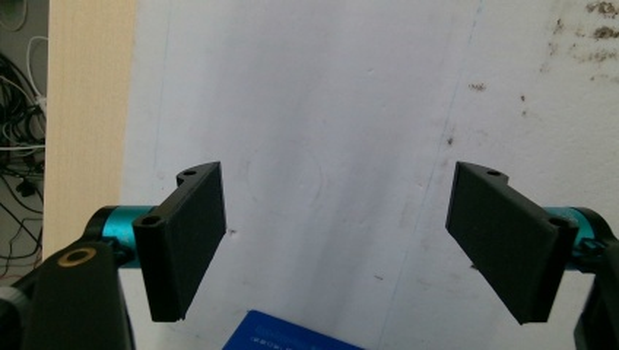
[request] Measure the straight-line distance from the surface at (254,210) to the surface at (483,102). [mm] Reply in plain English.
[reply] Straight-line distance, the surface at (254,210) to the surface at (483,102): 149mm.
[request] Straight-line distance, the surface at (591,73) to the surface at (593,75) in mm? Reply in plain English.
[reply] The 3D distance between the surface at (591,73) and the surface at (593,75) comes to 1mm.
[request] Camera distance of the surface at (483,102) in mm? Reply in plain English.
[reply] The z-distance from the camera to the surface at (483,102) is 169mm.
[request] The surface at (402,32) and the surface at (148,31): distance in mm? Reply in plain English.
[reply] Going straight from the surface at (402,32) to the surface at (148,31) covers 159mm.
[request] Which one's further back, the surface at (254,210) or the surface at (402,32)? Reply in plain English.
[reply] Ranking the surface at (254,210) and the surface at (402,32) by depth, the farther comes out as the surface at (254,210).
[request] Which one is farther, camera-wise: the surface at (148,31) or the surface at (593,75)? Reply in plain English.
[reply] Of the surface at (148,31) and the surface at (593,75), the one sitting further away is the surface at (148,31).
[request] camera to the surface at (253,124) distance pls
[mm] Reply in plain English.
[reply] Measured from the camera, the surface at (253,124) is 199mm away.
[request] Give me the range from the camera to the surface at (591,73). [mm] Reply in plain English.
[reply] The depth at the surface at (591,73) is 157mm.
